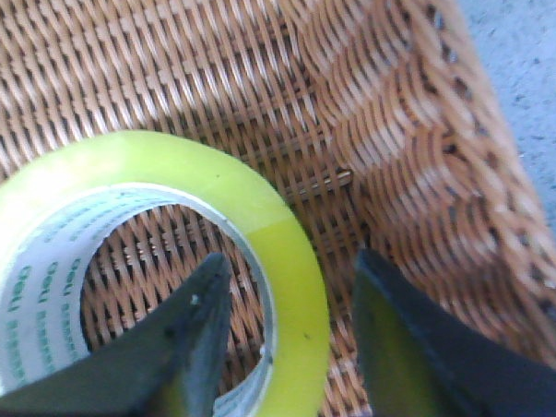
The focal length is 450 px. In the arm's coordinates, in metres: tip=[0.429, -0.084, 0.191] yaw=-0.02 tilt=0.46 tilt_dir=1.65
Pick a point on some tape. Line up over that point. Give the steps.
Tape: at (63, 204)
Spot straight below the gripper: (286, 305)
Gap right in the image: about -0.061 m
Gap up in the image: about 0.024 m
Image right, in the arm's axes = (cos(yaw), sin(yaw)) = (cos(-0.02), sin(-0.02)) = (1.000, -0.020)
Image up, in the arm's axes = (-sin(yaw), cos(yaw)) = (0.020, 1.000)
Move = gap right * image right + gap up * image up = -0.061 * (1.000, -0.020) + 0.024 * (0.020, 1.000) = (-0.061, 0.025) m
New position = tip + move = (0.429, -0.084) + (-0.061, 0.025) = (0.368, -0.059) m
Distance to move = sqrt((-0.061)^2 + 0.025^2) = 0.066 m
Lined up already (within 0.02 m)? 0.066 >= 0.02, so no
